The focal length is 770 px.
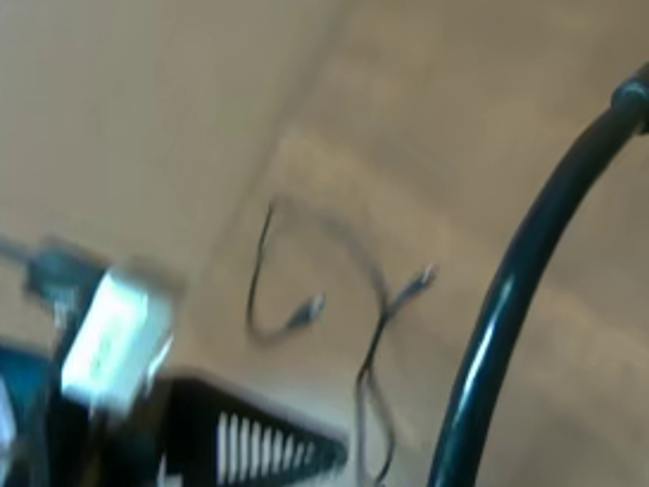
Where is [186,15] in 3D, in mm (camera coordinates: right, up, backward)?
(-145, 249, -880)

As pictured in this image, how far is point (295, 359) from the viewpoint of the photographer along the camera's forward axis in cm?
79.4

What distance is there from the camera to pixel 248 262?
93.4 cm

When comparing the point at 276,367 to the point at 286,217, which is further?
the point at 286,217

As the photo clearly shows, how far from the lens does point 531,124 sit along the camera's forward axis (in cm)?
64.2

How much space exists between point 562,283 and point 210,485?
32.0 centimetres

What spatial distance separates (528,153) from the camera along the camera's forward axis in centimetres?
63.4

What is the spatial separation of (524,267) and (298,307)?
0.731 meters

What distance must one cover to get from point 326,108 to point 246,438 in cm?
62.4

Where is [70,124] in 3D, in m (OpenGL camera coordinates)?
(-0.262, 0.125, -0.869)

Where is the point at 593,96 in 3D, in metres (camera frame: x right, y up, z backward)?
(0.216, 0.119, -0.597)

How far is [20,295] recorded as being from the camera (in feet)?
2.991

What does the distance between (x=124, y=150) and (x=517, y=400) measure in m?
0.546

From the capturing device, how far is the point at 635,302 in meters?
0.504

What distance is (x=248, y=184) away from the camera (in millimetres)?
981

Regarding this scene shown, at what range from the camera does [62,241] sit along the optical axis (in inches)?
35.85

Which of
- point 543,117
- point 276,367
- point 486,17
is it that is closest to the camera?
point 543,117

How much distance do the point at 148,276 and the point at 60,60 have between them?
645 mm

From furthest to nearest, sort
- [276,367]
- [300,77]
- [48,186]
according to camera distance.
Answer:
[300,77]
[48,186]
[276,367]

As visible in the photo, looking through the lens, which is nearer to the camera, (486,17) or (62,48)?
(486,17)

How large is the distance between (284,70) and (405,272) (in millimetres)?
358

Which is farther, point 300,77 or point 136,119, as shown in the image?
point 300,77

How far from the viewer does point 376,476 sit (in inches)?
25.49
